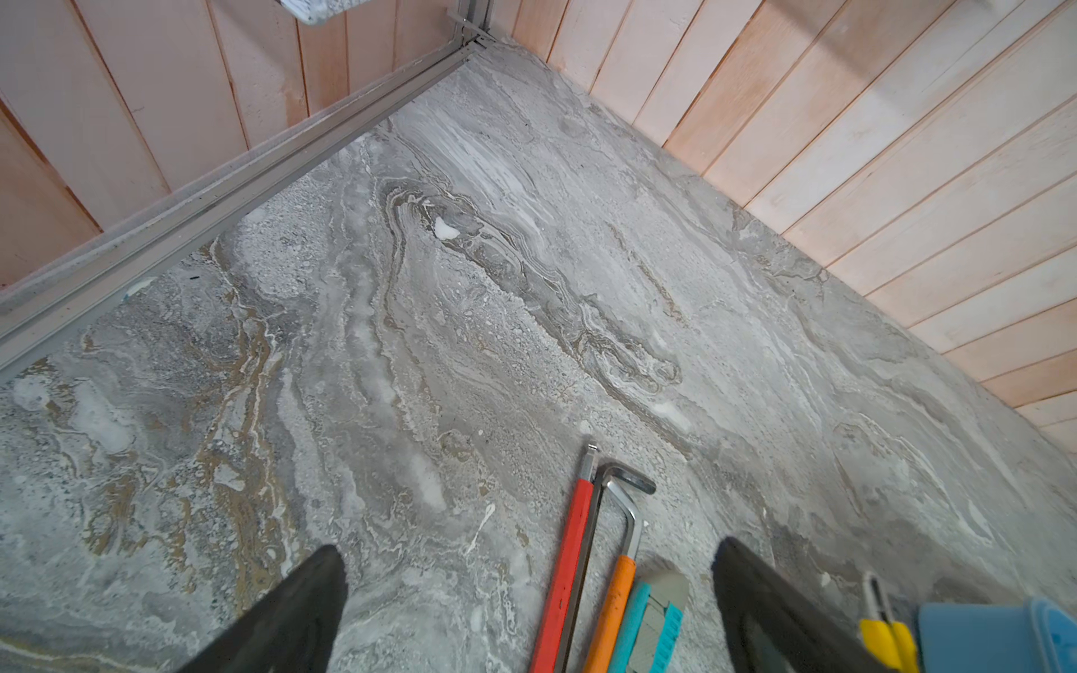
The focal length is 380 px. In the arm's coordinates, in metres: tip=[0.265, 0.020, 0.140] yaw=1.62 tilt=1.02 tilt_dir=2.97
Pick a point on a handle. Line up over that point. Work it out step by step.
Handle: at (611, 615)
Where the gripper would land: (441, 572)
Error right in the picture ~ 0.096 m
Error up in the picture ~ -0.021 m
Picture right, in the arm's axes = (cos(yaw), sin(yaw)) = (cos(1.62), sin(1.62)) = (-0.049, 0.999)
Picture up, in the arm's axes = (-sin(yaw), cos(yaw)) = (-0.999, -0.049)
Move = error right * picture right + error up * picture up = 0.096 * (-0.049, 0.999) + (-0.021) * (-0.999, -0.049) = (0.016, 0.097) m
New position = tip + move = (0.265, 0.020) + (0.016, 0.097) = (0.281, 0.117) m
Distance to move = sqrt(0.016**2 + 0.097**2) = 0.098 m
Lined up before moving (within 0.02 m)? 0.098 >= 0.02, so no
